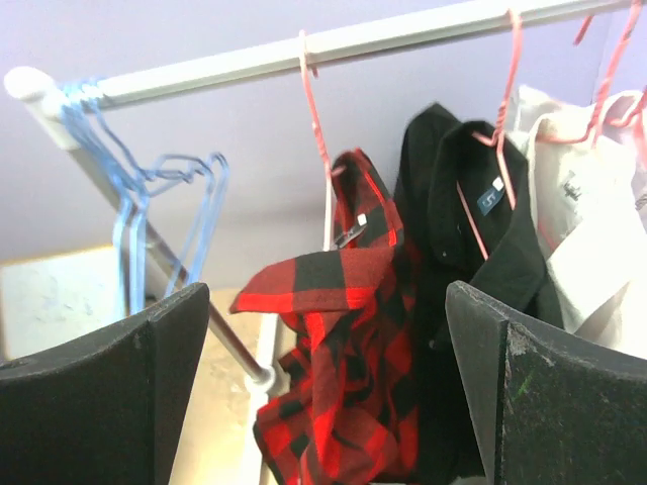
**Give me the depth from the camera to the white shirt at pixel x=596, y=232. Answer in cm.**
About 25.6 cm.

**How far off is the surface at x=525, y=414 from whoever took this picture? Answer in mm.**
About 90 mm.

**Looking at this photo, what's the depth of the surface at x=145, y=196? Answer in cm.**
37.3 cm or so.

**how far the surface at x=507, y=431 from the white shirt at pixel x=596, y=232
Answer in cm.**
About 21.1 cm.

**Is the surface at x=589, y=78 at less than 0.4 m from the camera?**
Nope.

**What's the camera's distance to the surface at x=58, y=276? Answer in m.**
Maybe 0.818 m.

